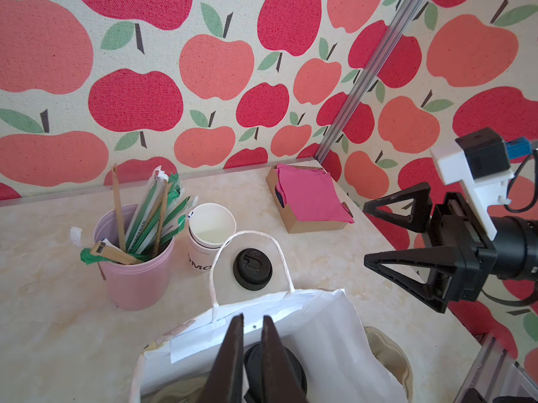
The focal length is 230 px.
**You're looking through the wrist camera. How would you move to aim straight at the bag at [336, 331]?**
right by 3.9in; down by 6.2in

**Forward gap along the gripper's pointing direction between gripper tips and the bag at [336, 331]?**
4.1in

